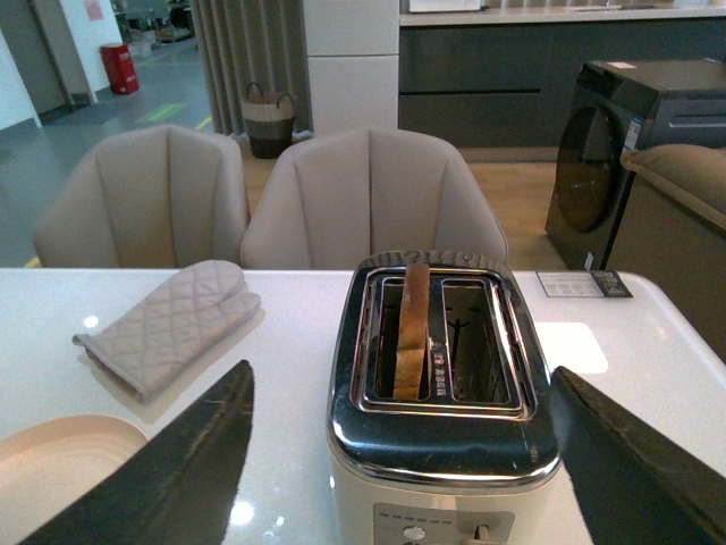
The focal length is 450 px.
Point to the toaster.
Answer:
[441, 453]

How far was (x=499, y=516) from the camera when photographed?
26.6cm

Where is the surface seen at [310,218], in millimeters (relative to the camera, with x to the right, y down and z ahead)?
(-104, -117, 894)

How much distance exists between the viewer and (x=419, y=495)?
0.26 meters

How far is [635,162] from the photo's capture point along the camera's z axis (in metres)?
1.54

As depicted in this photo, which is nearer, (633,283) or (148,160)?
(633,283)

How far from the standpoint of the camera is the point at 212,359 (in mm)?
601

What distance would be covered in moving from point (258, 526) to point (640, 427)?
0.42 meters

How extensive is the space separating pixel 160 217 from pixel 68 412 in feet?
1.81

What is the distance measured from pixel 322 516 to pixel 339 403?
0.19 metres

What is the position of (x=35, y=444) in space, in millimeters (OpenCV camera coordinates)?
(-342, 174, 468)

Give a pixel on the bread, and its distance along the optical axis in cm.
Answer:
[412,329], 31.0 cm

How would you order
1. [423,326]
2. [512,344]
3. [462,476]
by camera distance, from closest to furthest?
[462,476] < [423,326] < [512,344]

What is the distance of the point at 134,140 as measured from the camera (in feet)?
3.12

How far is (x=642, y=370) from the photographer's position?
578 millimetres

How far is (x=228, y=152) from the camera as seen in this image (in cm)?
91.2

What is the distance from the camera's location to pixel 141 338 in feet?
1.92

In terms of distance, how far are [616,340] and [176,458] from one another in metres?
0.68

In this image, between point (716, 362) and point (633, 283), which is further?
point (633, 283)
